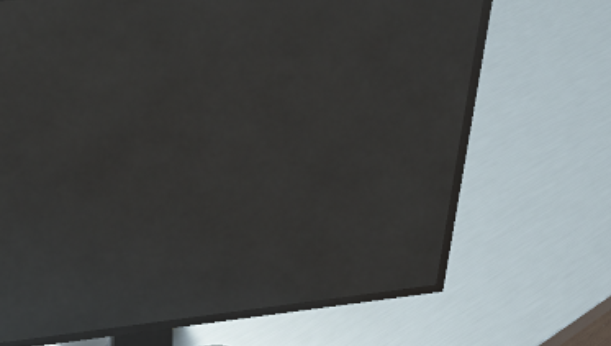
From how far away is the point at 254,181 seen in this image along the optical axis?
43.59 inches

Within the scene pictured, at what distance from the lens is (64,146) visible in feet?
3.394

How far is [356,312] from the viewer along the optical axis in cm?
140.4

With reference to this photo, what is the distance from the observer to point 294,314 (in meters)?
1.395

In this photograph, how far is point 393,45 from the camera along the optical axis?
106.2 cm

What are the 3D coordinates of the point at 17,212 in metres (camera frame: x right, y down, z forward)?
(-0.239, 0.033, 1.060)

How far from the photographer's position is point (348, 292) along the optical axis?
121.7cm

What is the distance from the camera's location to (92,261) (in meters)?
1.112

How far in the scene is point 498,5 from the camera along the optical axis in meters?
1.996

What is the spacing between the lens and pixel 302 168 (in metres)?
1.113
